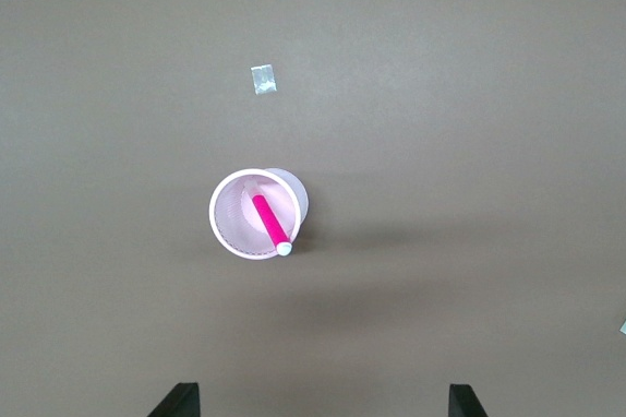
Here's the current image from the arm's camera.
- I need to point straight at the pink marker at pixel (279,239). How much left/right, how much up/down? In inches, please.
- 2.4 inches to the left / 1.4 inches up
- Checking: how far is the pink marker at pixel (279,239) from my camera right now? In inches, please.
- About 16.2 inches
